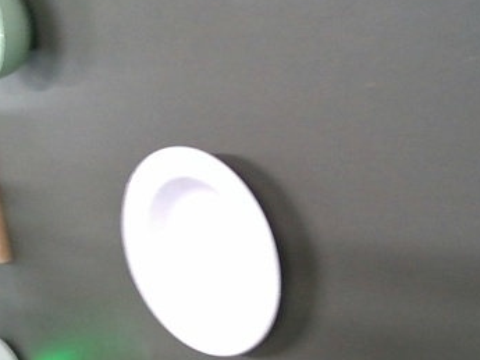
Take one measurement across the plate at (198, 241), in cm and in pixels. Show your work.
True size ≈ 21.9 cm
Edges: (152, 154), (250, 350)
Size in pixels = sqrt((250 - 152)^2 + (350 - 154)^2) = 219 px
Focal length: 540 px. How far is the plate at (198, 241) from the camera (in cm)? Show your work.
Distance = focal length * true size / size in pixels = 540 * 21.9 / 219 = 54.0 cm
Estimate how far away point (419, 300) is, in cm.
44.5
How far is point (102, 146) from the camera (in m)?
0.647
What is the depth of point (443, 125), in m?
0.395
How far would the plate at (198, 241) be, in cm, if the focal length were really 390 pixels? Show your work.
Distance = focal length * true size / size in pixels = 390 * 21.9 / 219 = 39.0 cm
